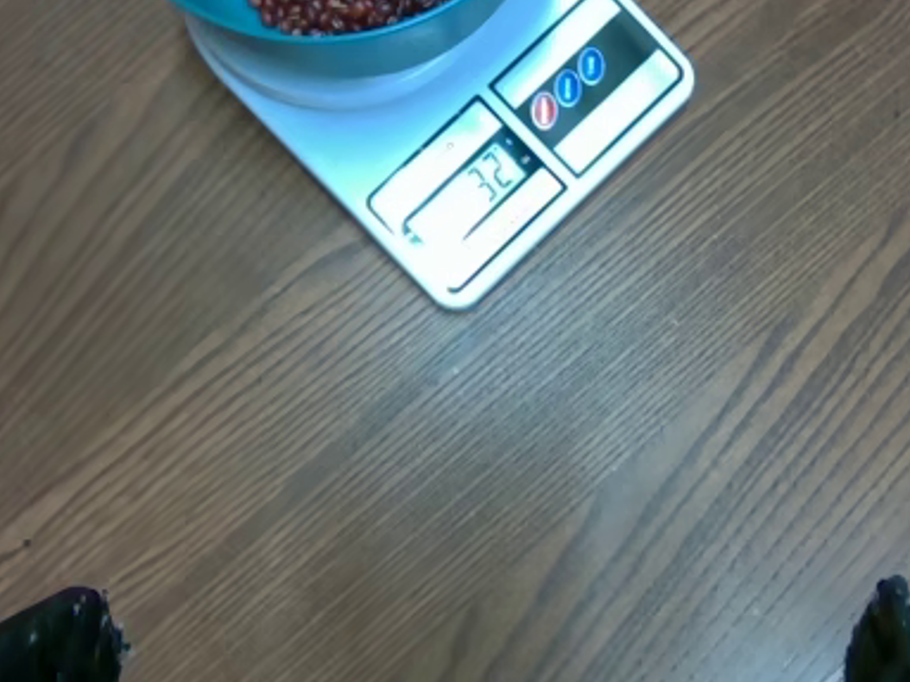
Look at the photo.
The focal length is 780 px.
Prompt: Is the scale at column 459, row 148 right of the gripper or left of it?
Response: Left

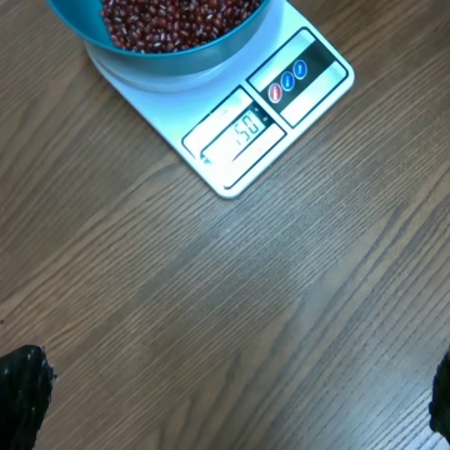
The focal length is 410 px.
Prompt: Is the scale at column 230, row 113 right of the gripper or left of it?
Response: Left

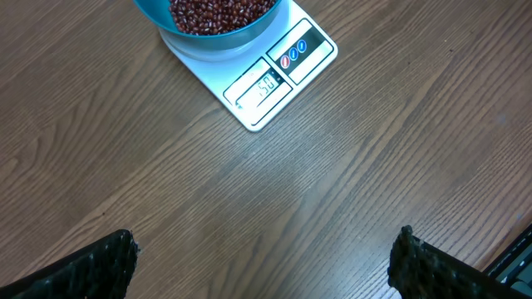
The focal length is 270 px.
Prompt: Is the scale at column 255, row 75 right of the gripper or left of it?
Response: Left

